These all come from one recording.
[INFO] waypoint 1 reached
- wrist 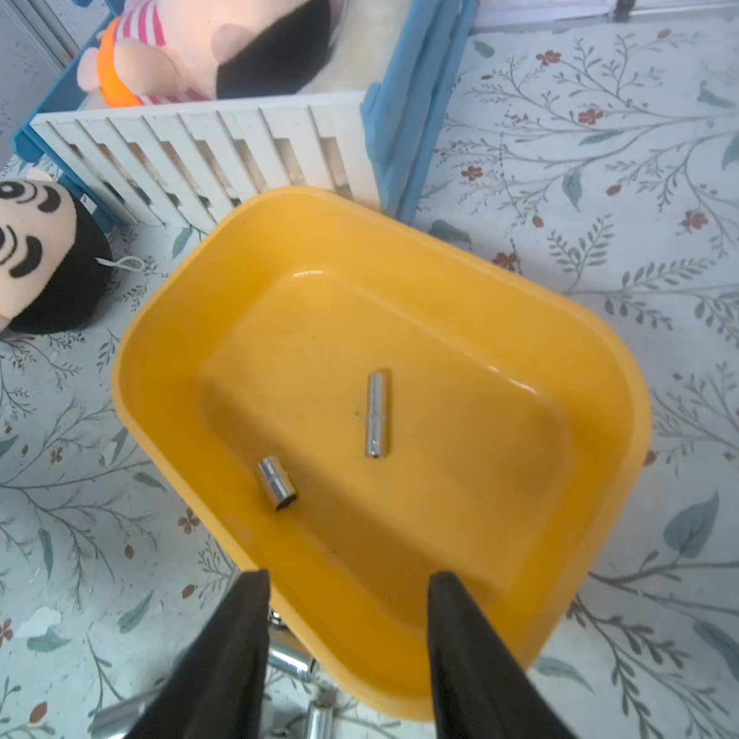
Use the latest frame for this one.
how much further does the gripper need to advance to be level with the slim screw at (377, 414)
13.7 centimetres
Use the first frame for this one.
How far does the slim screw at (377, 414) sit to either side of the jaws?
Right by 1.7 centimetres
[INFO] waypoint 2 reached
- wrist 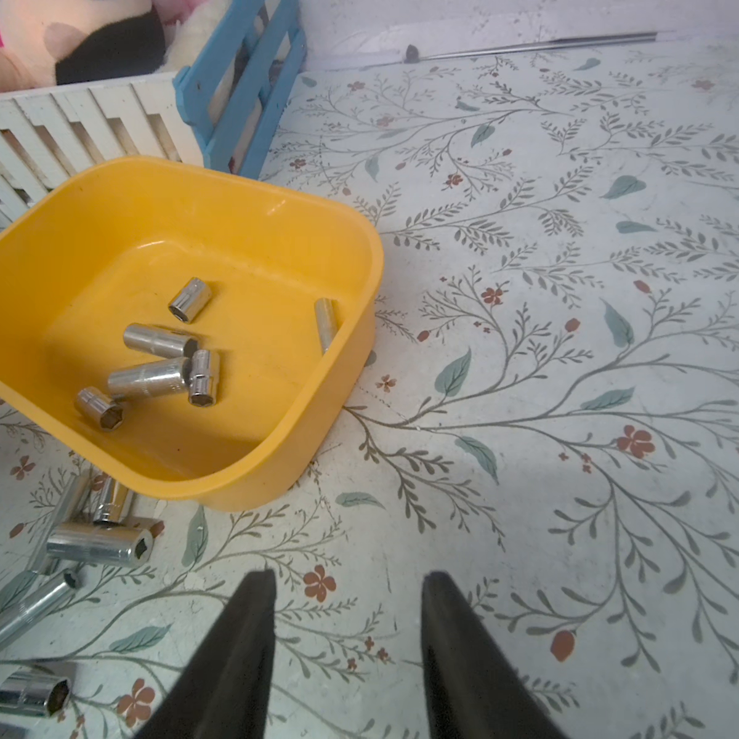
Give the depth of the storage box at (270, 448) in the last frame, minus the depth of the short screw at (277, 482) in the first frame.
-7.4 centimetres
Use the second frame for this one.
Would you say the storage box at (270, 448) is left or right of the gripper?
Left
